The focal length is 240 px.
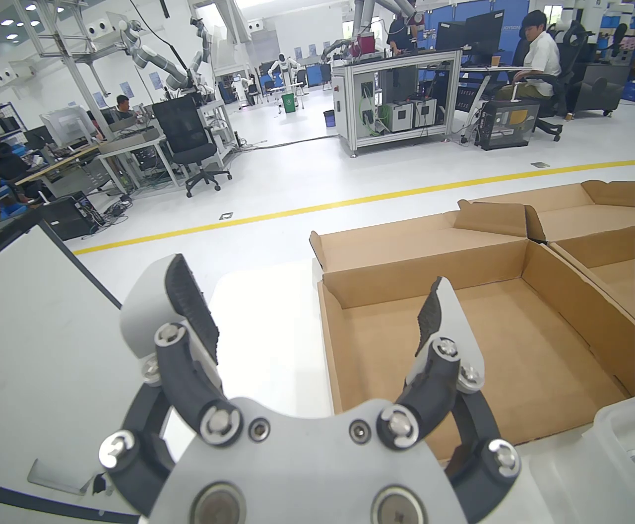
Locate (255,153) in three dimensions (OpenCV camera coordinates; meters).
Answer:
(-0.842, -1.749, 3.669)

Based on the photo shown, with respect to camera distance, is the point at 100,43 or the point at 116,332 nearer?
the point at 116,332

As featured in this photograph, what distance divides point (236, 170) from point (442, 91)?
9.005ft

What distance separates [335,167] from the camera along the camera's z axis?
2.676 metres

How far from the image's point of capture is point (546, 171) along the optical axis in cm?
192.6

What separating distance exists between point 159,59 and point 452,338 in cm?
375.1

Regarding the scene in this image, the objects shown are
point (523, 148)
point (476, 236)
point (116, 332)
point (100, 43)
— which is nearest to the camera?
point (476, 236)

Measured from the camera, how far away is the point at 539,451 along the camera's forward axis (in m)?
0.200

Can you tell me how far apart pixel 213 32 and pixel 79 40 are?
1911 millimetres

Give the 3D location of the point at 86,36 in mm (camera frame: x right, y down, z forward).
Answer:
(-3178, -3244, 2895)

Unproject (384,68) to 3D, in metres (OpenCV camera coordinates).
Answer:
(0.766, -2.013, 2.327)

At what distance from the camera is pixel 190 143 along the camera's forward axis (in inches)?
109.44

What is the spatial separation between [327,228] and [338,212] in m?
0.217

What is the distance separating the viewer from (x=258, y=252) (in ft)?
5.781

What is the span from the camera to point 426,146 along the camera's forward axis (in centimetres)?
272.0

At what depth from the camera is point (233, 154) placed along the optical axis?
12.421ft

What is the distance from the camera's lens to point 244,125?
4.791 m

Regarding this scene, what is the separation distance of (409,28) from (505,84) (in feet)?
4.052

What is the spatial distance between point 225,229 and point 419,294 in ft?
6.453

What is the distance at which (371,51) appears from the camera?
7.959 feet

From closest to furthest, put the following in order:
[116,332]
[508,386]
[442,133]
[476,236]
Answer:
1. [508,386]
2. [476,236]
3. [116,332]
4. [442,133]

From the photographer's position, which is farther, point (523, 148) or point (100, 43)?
point (100, 43)
